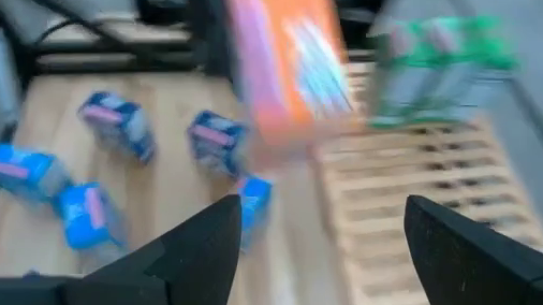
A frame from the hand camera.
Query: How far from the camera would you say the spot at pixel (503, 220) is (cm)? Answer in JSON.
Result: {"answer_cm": 40.1}
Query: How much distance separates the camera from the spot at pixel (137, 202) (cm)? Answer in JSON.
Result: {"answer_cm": 55.8}
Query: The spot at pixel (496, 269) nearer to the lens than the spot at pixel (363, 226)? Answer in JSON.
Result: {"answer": true}
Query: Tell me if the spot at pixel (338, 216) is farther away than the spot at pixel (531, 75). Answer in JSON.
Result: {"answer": false}
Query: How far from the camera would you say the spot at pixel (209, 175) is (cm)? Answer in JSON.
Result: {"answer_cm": 59.0}
